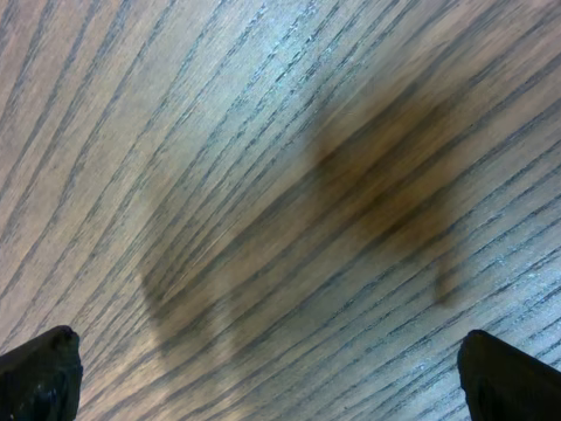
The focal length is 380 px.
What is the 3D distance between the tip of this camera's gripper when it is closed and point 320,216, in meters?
0.038

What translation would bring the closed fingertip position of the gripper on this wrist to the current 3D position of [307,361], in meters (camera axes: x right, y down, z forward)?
(0.010, 0.015, 0.029)

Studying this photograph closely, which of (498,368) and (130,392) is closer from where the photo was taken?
(498,368)

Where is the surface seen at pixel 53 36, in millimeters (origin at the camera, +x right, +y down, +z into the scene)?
(-67, -51, 110)

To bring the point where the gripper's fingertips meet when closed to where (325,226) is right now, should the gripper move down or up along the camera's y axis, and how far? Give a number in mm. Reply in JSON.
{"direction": "up", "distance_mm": 30}

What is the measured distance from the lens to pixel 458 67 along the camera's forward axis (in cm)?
9.2

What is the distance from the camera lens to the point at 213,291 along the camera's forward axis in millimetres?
123

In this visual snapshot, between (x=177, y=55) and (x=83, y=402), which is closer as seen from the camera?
(x=177, y=55)

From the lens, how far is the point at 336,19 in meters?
0.094

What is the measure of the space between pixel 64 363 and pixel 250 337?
0.056m

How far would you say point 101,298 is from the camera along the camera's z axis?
13.3 cm

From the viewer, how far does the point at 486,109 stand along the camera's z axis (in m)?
0.093

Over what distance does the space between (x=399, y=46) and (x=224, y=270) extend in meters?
0.081

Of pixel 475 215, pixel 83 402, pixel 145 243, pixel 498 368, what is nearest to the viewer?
pixel 498 368

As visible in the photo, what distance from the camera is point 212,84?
0.105 metres

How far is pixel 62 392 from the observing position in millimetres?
85

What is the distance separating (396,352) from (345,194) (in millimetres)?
52

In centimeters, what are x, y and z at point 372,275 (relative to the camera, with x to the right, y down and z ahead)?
(2.7, 1.9, 11.1)

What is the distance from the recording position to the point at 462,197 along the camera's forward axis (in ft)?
0.329

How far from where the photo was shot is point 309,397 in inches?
5.01

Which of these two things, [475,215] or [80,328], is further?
[80,328]

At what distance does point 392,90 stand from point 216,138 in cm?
4.9

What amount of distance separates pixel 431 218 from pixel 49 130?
118mm

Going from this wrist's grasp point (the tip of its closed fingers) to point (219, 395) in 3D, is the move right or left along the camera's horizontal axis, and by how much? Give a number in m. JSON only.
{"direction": "left", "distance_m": 0.021}

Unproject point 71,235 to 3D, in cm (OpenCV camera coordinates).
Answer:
(-7.1, 0.9, 12.8)

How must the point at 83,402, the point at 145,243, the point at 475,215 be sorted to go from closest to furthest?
the point at 475,215, the point at 145,243, the point at 83,402

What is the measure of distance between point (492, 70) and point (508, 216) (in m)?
0.037
